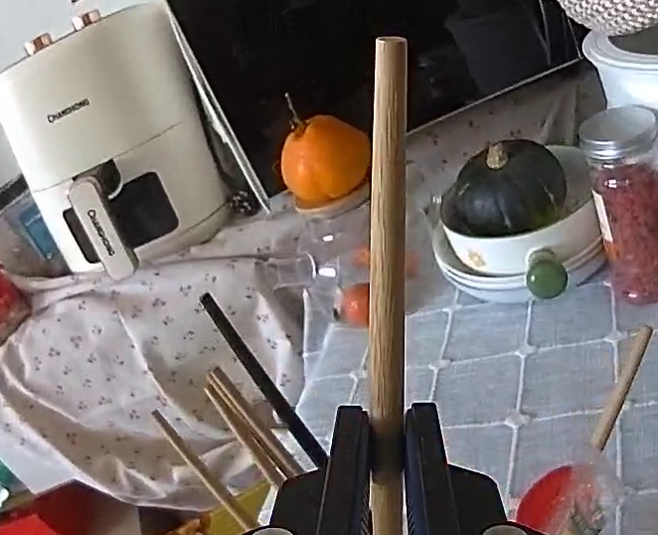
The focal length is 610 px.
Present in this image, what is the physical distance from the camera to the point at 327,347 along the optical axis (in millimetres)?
583

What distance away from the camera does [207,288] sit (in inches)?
25.93

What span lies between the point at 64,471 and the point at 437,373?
529mm

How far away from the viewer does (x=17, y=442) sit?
27.36 inches

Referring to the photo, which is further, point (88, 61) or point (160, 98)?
point (160, 98)

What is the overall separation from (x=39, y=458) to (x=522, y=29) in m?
0.772

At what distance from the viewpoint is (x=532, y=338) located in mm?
462

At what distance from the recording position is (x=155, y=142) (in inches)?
25.62

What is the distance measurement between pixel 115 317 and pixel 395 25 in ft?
1.436

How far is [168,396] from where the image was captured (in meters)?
0.686

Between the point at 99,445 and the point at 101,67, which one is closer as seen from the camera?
the point at 101,67

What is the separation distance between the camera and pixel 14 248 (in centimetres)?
74.1

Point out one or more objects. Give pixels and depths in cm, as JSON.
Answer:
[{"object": "wooden chopstick", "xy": [387, 265], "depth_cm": 12.9}]

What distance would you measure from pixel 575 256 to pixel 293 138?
0.828 ft

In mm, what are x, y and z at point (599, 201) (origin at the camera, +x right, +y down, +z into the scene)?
(194, -48, 410)

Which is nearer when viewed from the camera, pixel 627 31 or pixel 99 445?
pixel 627 31

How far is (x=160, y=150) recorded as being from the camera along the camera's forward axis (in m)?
0.656

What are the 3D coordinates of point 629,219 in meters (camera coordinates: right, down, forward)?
(0.212, -0.035, 0.397)
